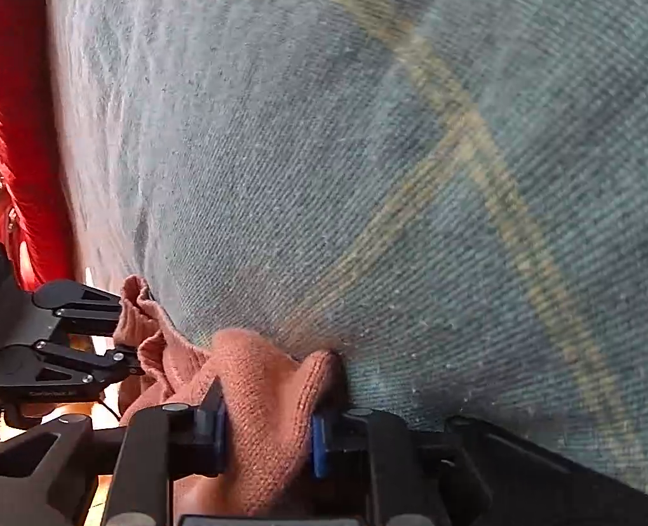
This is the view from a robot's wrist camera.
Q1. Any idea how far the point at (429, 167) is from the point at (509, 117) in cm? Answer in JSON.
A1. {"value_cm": 1.9}

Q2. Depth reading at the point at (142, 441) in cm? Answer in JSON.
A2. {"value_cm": 7.6}

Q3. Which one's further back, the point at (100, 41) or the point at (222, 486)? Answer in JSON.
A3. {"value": "point at (100, 41)"}

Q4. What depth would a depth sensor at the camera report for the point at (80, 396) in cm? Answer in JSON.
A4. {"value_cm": 25.5}

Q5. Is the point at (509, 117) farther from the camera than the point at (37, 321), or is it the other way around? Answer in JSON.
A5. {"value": "point at (37, 321)"}

